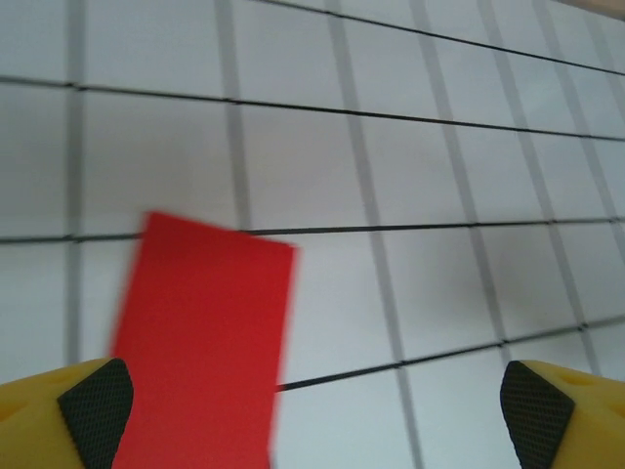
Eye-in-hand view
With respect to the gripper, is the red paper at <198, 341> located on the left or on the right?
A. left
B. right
A
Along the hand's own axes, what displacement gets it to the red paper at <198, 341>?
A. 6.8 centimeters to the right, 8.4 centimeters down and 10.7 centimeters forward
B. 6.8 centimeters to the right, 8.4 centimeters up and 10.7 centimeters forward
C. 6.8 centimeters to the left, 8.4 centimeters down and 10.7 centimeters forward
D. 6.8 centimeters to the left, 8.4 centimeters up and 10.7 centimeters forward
C
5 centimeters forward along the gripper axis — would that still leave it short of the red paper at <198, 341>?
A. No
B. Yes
B
